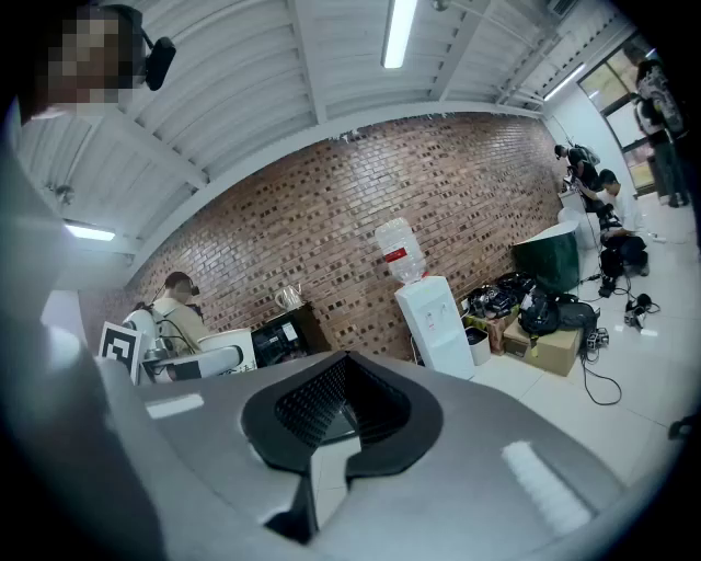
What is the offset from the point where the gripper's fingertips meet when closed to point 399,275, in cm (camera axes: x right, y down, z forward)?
(33.1, -7.0, 96.5)

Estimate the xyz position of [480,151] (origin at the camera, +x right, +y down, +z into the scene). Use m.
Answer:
(1.536, -1.497, 1.363)

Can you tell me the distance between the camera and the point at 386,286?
1.373 metres

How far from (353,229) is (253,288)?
1033 mm

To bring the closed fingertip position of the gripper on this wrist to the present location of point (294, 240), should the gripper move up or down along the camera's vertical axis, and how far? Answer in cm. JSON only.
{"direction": "up", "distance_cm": 37.8}

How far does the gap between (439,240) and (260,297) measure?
66.83 inches

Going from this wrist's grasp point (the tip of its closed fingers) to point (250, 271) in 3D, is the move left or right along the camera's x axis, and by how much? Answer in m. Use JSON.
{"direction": "left", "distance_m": 0.902}

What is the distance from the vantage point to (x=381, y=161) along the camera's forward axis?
1364mm

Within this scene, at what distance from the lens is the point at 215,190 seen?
136.8cm

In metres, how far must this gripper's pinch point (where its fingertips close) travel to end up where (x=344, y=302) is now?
1.275

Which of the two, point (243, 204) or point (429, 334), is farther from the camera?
point (243, 204)

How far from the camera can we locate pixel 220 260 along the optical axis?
136.8cm

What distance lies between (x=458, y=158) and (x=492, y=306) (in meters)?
1.549

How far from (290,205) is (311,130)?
0.897m

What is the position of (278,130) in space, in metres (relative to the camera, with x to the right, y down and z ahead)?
(-0.780, -1.605, 1.362)

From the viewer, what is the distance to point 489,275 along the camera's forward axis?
4.531 feet

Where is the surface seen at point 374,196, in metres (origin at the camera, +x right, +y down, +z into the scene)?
(0.209, -0.720, 1.367)

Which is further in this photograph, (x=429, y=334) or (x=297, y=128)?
(x=297, y=128)

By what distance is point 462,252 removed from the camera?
4.513 feet

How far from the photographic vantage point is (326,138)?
136.3 centimetres

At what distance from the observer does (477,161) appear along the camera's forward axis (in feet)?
4.479

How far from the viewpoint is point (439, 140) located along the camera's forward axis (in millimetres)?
1361

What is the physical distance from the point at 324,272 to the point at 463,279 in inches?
50.50

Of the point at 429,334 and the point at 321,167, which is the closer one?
the point at 429,334

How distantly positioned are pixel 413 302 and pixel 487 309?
0.798m
